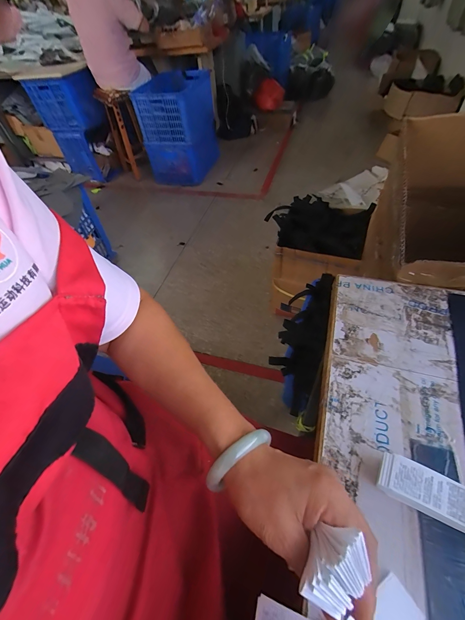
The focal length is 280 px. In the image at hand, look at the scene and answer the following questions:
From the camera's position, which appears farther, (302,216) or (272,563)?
(302,216)

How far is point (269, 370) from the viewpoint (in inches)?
46.12

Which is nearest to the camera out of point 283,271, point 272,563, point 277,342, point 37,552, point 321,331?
point 37,552

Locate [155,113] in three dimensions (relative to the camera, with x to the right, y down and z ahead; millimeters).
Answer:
(-511, -1300, 1837)

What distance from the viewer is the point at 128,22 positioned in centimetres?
168.3

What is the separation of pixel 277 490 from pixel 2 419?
180 millimetres

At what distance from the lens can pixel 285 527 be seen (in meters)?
0.194

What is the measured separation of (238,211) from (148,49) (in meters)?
1.408

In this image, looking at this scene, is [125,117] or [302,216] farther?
[125,117]

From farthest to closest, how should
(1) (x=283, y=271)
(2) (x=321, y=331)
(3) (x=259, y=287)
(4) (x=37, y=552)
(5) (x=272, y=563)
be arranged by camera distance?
(3) (x=259, y=287), (1) (x=283, y=271), (2) (x=321, y=331), (5) (x=272, y=563), (4) (x=37, y=552)

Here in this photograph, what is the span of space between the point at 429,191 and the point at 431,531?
707 mm

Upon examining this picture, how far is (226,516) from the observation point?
1.069ft

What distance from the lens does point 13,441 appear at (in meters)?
0.145

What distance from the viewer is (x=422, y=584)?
225 mm

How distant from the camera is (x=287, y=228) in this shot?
111.1 cm

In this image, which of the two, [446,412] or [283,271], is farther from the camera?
[283,271]

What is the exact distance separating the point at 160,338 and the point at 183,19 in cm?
261.7

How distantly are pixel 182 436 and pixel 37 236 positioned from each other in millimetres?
264

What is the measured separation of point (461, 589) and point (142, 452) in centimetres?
29.6

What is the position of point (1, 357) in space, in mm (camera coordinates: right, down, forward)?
(-131, 27, 158)

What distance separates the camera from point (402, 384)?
33.2cm

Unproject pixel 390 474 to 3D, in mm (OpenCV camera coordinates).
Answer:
(145, 151, 255)

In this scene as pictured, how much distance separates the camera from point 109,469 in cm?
23.9
